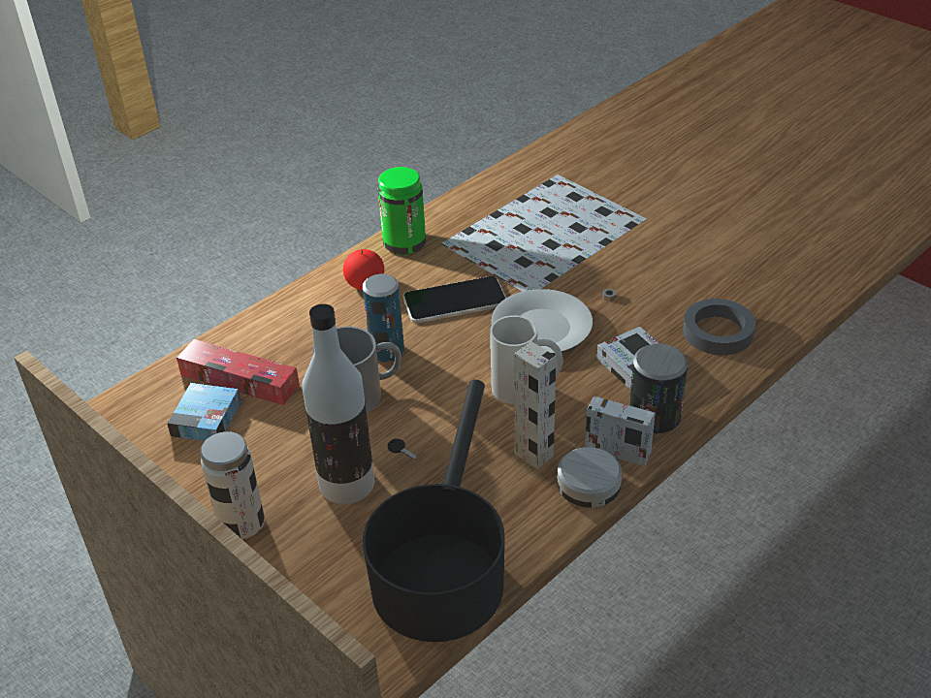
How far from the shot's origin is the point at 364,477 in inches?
61.13

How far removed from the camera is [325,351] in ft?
4.658

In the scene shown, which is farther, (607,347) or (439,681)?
(439,681)

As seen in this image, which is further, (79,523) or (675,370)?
(79,523)

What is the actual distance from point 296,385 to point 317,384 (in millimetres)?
304

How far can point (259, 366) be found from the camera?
1.728 metres

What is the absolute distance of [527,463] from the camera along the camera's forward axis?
63.46 inches

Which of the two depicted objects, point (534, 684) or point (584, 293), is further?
point (534, 684)

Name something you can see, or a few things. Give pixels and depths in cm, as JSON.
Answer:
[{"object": "key", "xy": [400, 448], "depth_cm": 163.8}]

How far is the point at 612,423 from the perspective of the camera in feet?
5.164

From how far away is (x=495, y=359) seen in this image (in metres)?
1.664

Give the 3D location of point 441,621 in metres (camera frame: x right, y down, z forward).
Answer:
(-0.028, 0.319, 1.370)

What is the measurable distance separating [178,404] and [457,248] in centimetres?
56.3

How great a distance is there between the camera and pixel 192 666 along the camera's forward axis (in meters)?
1.768

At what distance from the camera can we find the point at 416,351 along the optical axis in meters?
1.798

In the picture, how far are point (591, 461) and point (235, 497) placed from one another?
0.467m

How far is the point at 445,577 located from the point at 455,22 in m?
2.955

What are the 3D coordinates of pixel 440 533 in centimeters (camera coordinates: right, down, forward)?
(-3.2, 23.9, 151.5)
